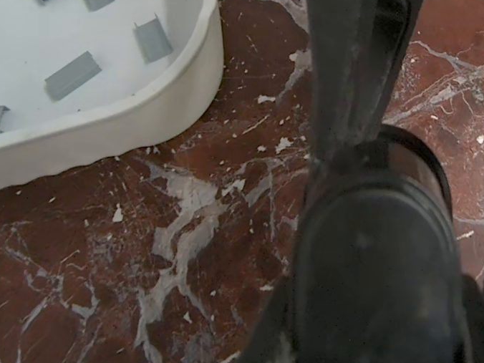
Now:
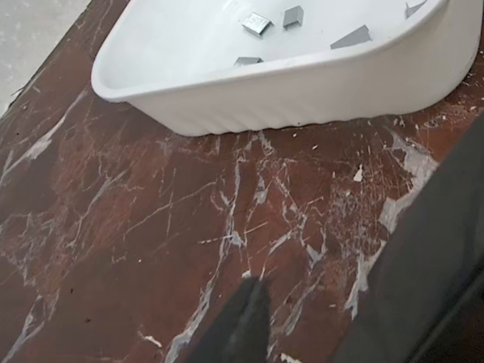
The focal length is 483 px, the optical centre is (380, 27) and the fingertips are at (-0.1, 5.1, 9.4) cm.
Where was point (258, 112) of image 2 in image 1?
out of view
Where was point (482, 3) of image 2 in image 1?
[221, 23]
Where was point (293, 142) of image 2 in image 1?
[19, 202]
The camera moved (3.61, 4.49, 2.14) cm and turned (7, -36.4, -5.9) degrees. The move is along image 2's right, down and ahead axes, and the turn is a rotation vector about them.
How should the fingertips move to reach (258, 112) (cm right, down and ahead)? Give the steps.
Same point in image 1: out of view, so can't triangulate
Depth by eye ≈ 26.5 cm
Right of the camera ≈ -6.7 cm
Down from the camera ≈ 4.4 cm
Offset = (right, down, depth) - fingertips = (-6.7, 4.4, 26.5) - (-0.1, 5.1, 9.4) = (-6.6, -0.7, 17.1) cm
Between the fingers? no
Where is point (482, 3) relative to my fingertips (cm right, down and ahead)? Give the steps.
Same point in image 1: (221, 23)
Lens distortion: small
Without the rotation = (221, 23) rotated by (-7, 36.4, 5.9) degrees = (536, 84)
Disparity in y = 84 - 3 = 81 px
Pixels from centre = 84 - 27 = 57 px
Depth = (focal length · move down - pixels from centre · move ahead) / disparity = (483 · 4.49 - 57 · 2.14) / 81 = (2168.67 - 121.98) / 81 = 2046.69 / 81 = 25.3 cm
Right of the camera = (x - centre x) · depth / focal length = (482 - 380) · 25.3 / 483 = 5.3 cm
Down from the camera = (y - centre y) · depth / focal length = (3 - 27) · 25.3 / 483 = -1.3 cm
Offset = (right, down, depth) - fingertips = (5.3, -1.3, 25.3) - (-0.1, 5.1, 9.4) = (5.4, -6.4, 15.9) cm
Between the fingers? no
